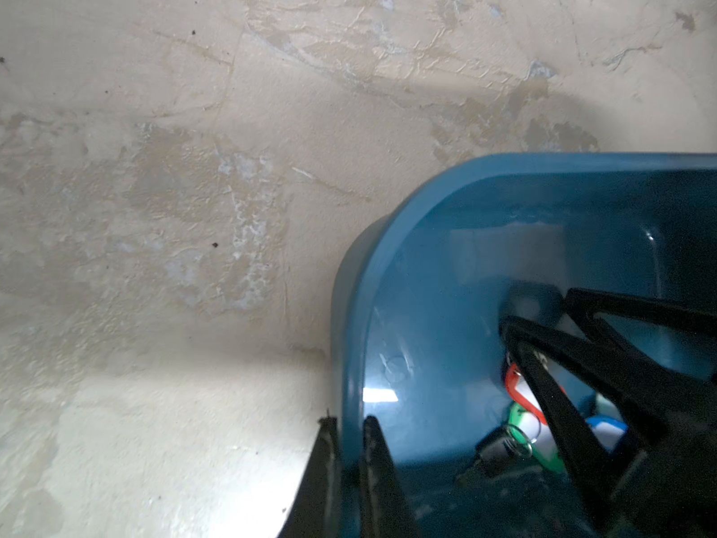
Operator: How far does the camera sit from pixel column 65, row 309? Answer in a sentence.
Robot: Pixel column 65, row 309 appears at a camera distance of 0.124 m.
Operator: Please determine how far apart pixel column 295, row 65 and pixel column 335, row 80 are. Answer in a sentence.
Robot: From pixel column 295, row 65 to pixel column 335, row 80 it is 0.022 m.
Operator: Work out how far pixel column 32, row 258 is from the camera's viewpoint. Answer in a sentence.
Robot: From where the picture was taken, pixel column 32, row 258 is about 0.122 m away.
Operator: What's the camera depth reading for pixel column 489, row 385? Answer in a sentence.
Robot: Judging by eye, pixel column 489, row 385 is 0.163 m from the camera.
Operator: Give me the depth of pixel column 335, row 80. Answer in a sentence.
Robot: The camera sees pixel column 335, row 80 at a depth of 0.161 m.
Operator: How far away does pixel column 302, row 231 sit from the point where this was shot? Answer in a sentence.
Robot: The distance from the camera to pixel column 302, row 231 is 0.151 m.
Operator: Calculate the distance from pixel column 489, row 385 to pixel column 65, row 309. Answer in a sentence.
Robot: Pixel column 489, row 385 and pixel column 65, row 309 sit about 0.200 m from each other.
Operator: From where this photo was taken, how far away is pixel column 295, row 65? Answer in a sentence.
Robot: Pixel column 295, row 65 appears at a camera distance of 0.156 m.
